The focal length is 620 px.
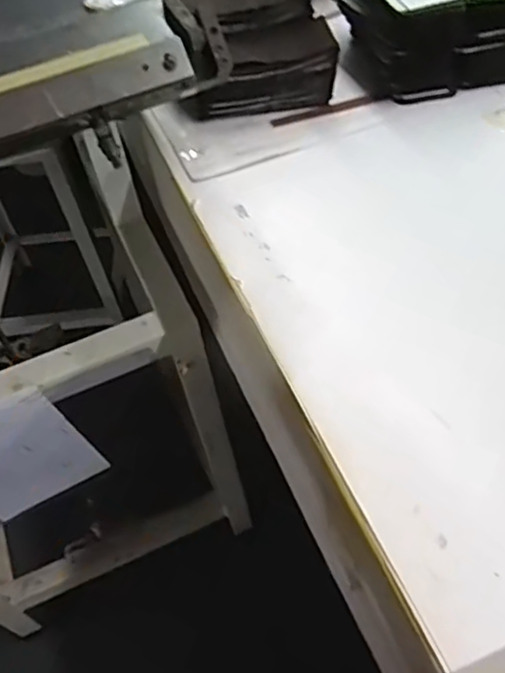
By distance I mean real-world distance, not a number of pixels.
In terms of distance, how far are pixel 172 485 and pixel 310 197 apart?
0.606 meters

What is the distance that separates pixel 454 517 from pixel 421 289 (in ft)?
0.673

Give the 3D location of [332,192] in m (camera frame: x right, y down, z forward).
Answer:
(0.079, -0.142, 0.607)

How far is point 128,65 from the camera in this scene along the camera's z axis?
551 millimetres

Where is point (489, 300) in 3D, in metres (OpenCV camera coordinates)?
(0.200, -0.030, 0.525)

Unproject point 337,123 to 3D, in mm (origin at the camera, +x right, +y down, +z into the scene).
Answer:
(93, -234, 674)

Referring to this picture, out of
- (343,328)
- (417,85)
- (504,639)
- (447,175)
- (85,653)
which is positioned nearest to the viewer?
(504,639)

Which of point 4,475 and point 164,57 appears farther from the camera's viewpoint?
point 4,475

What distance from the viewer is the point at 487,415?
1.491 feet

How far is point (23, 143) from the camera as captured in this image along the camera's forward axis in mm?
545

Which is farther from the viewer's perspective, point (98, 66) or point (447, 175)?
point (447, 175)

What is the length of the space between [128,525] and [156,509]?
0.050 meters

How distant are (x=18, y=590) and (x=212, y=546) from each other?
1.326 feet

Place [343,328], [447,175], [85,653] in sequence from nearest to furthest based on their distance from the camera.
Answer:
[343,328] → [447,175] → [85,653]

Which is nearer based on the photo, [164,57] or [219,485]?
[164,57]

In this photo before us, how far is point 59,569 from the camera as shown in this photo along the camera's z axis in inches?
39.06

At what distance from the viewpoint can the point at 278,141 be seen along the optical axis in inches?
26.04

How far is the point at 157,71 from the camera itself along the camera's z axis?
0.556 metres

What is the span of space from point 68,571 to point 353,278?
72.7cm

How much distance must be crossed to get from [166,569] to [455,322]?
927mm

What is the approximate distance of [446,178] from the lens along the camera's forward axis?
1.987 feet

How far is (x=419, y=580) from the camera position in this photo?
1.267 feet

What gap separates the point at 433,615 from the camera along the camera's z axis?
0.373 m
